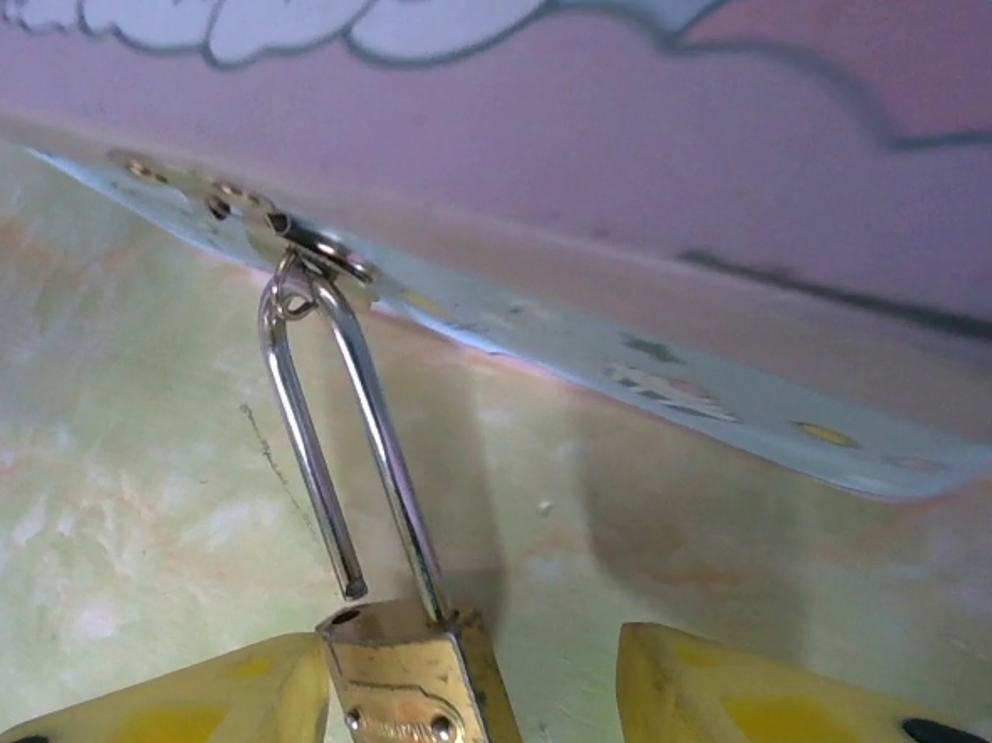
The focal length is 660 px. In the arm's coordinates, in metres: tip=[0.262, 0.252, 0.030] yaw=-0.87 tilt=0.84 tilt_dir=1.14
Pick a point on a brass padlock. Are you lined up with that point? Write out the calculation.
Brass padlock: pixel (423, 713)
Where the gripper would land, going straight down: (471, 659)
Error right in the picture ≈ -0.009 m
Error up in the picture ≈ -0.007 m
Picture right, in the arm's axes = (cos(yaw), sin(yaw)) = (cos(-0.87), sin(-0.87)) = (0.645, -0.764)
Picture up, in the arm's axes = (-sin(yaw), cos(yaw)) = (0.764, 0.645)
Move = error right · picture right + error up · picture up = -0.009 · (0.645, -0.764) + (-0.007) · (0.764, 0.645) = (-0.011, 0.002) m
Target = tip + move = (0.262, 0.252) + (-0.011, 0.002) = (0.251, 0.254) m
Length of the move = √((-0.011)² + 0.002²) = 0.011 m
Lined up (within 0.02 m)? 0.011 < 0.02, so yes
